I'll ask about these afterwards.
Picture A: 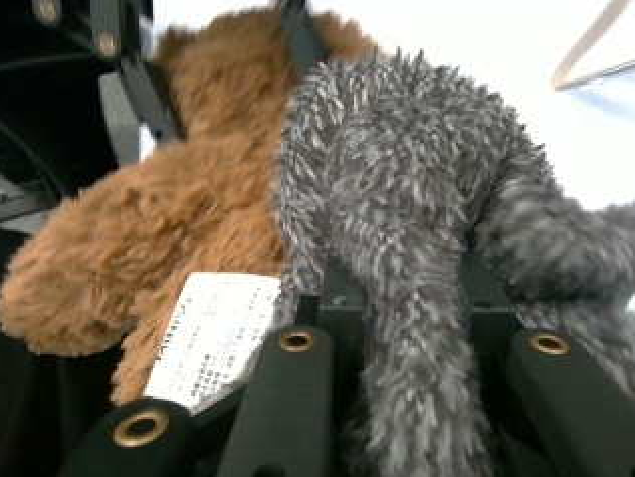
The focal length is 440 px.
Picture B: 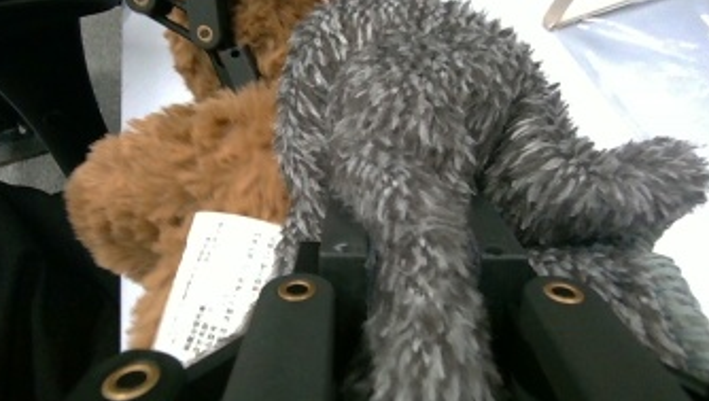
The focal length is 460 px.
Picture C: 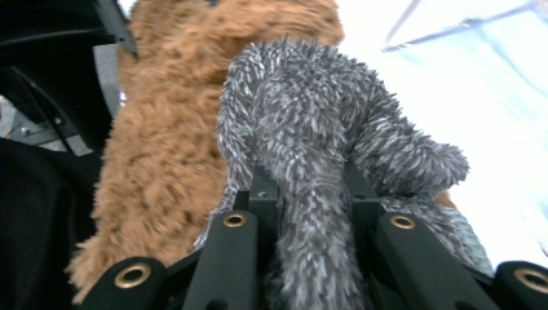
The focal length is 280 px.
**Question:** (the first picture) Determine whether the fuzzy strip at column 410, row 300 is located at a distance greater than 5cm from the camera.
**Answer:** yes

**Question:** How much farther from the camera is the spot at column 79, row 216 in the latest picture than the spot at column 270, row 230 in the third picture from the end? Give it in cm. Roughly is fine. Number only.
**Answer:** 12

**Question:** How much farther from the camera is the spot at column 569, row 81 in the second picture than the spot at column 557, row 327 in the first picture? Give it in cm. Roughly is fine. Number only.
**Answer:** 20

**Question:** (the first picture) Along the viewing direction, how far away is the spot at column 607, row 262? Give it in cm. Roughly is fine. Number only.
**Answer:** 8

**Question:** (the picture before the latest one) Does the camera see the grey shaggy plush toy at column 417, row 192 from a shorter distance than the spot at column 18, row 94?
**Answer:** yes

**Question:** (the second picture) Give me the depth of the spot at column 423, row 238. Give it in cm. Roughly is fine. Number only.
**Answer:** 8

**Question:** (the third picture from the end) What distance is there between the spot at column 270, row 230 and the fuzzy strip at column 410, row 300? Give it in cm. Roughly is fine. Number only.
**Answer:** 10

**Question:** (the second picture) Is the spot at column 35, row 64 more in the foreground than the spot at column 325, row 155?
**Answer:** no

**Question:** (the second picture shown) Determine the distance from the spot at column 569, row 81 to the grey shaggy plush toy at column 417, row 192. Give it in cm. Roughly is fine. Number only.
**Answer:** 25

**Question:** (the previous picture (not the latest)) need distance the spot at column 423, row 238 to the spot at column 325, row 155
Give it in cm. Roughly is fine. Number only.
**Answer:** 4

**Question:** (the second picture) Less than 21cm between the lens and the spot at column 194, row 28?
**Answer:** yes

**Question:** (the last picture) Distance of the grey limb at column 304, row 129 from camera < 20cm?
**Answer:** yes

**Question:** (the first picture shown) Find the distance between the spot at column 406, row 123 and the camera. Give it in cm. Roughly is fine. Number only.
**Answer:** 11

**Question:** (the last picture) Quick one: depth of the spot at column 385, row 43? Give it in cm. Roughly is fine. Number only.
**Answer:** 31

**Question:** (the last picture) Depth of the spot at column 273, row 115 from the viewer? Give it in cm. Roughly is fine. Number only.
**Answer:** 10

